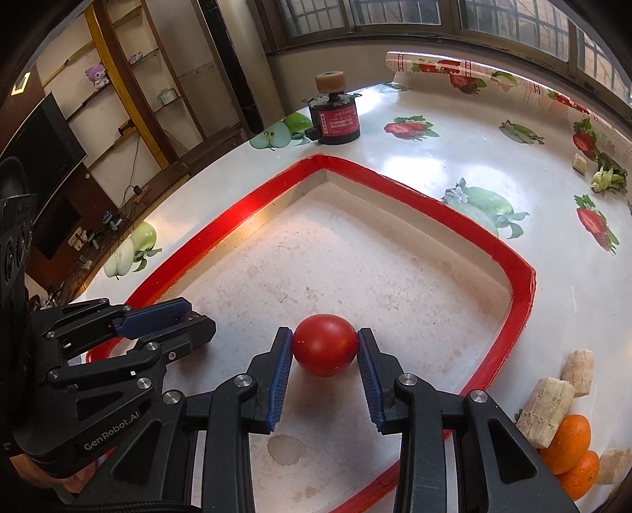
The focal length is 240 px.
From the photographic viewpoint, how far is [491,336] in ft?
0.376

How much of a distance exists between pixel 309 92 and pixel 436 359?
6.272ft

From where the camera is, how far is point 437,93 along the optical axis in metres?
0.337

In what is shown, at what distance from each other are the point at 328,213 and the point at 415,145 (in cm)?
14.9

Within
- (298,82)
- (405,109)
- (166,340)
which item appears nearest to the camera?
(166,340)

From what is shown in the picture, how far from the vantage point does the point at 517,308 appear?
4.08 inches

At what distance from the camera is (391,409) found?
0.224 ft

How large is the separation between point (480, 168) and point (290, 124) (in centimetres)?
25.0

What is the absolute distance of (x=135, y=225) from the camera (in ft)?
4.022

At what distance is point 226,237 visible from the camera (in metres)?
0.193

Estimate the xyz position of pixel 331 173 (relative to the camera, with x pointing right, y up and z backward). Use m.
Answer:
(0.008, 0.090, -0.210)

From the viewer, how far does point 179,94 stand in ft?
3.877

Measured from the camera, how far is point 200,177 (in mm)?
260

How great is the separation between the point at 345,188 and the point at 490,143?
0.713 feet

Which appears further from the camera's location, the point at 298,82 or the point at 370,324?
the point at 298,82

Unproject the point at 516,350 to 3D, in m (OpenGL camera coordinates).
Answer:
(0.118, -0.048, -0.107)

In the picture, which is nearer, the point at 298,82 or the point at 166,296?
the point at 166,296

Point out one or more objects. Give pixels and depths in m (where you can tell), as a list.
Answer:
- dark screen (40, 157)
- purple plush toy (96, 76)
- tomato (324, 344): 0.106 m
